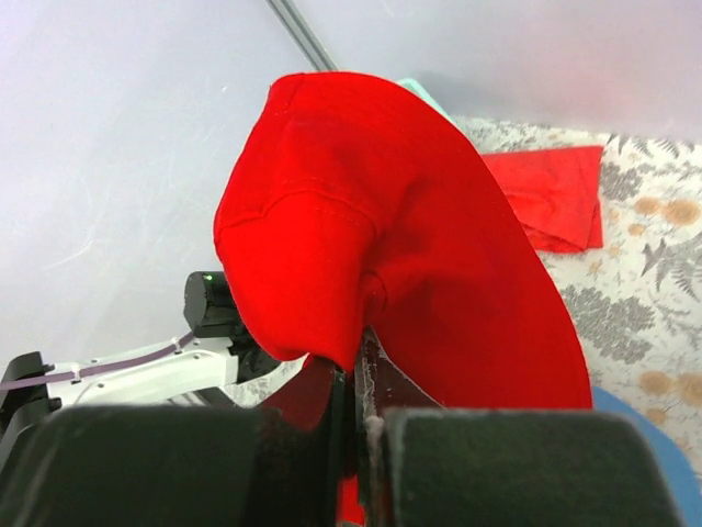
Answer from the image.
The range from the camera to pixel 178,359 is 0.456 m.
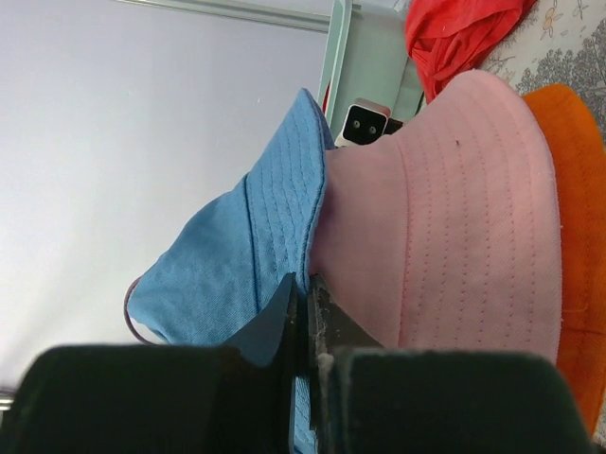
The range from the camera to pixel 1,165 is 0.900 m.
